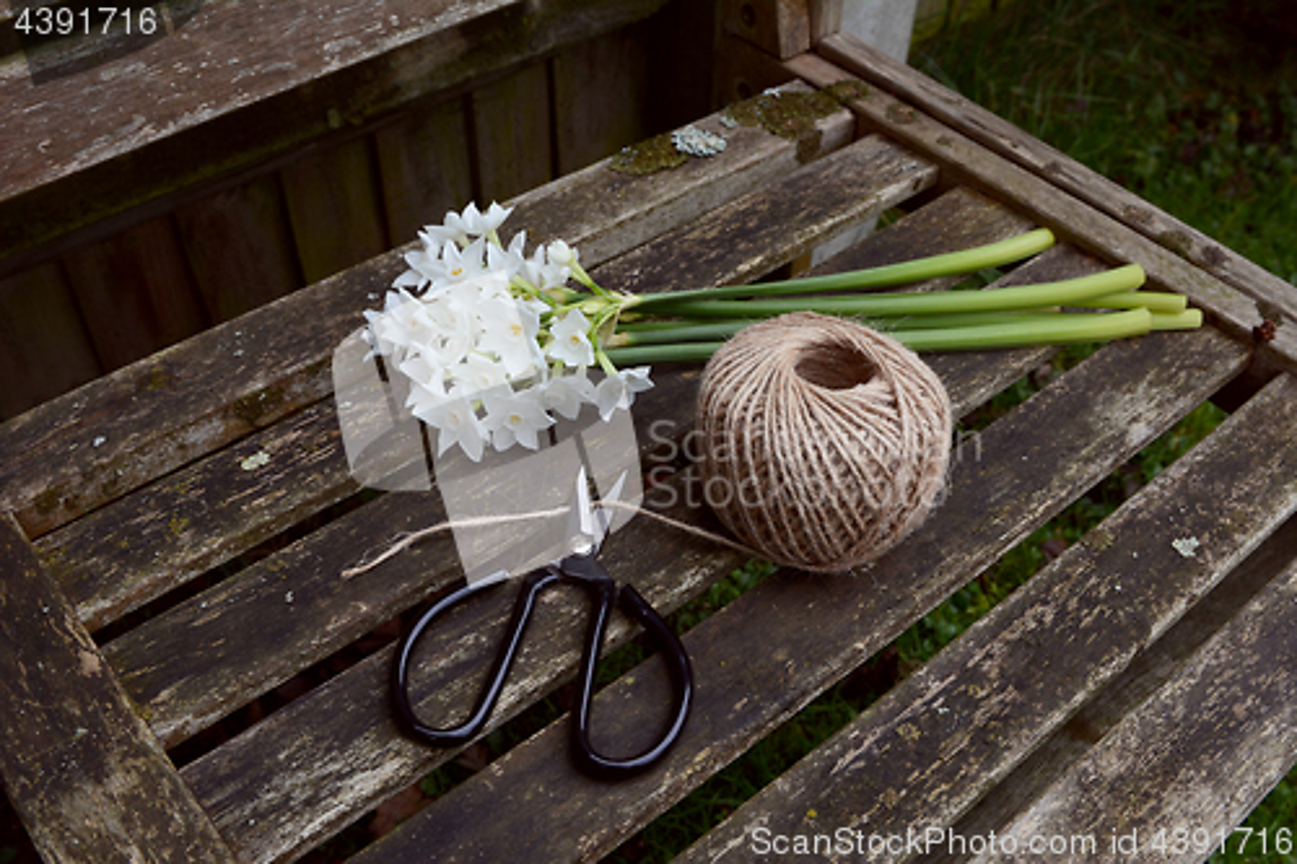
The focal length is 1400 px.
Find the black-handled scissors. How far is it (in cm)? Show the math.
Pixel: (590, 657)
Opposite edges: (395, 707), (654, 611)
Span in pixels = √((654 − 395)² + (707 − 611)²) = 276 px
True span ≈ 10.3 cm
Distance from the camera = focal length × true span ÷ span in pixels = 1400 × 10.3 ÷ 276 = 52.2 cm
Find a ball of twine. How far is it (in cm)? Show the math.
Pixel: (821, 439)
Opposite edges: (730, 341), (909, 533)
Span in pixels = √((909 − 730)² + (533 − 341)²) = 262 px
True span ≈ 9.2 cm
Distance from the camera = focal length × true span ÷ span in pixels = 1400 × 9.2 ÷ 262 = 49.2 cm
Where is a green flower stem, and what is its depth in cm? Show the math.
Pixel: (945, 336)
Opposite edges: (608, 356), (1153, 325)
Span in pixels = √((1153 − 608)² + (356 − 325)²) = 546 px
True span ≈ 23.4 cm
Distance from the camera = focal length × true span ÷ span in pixels = 1400 × 23.4 ÷ 546 = 60.0 cm
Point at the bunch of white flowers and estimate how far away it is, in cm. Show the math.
Pixel: (499, 336)
Opposite edges: (395, 281), (629, 406)
Span in pixels = √((629 − 395)² + (406 − 281)²) = 265 px
True span ≈ 9.7 cm
Distance from the camera = focal length × true span ÷ span in pixels = 1400 × 9.7 ÷ 265 = 51.2 cm
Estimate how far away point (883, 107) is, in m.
0.722
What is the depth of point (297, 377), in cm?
58.7
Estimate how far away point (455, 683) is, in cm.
49.8
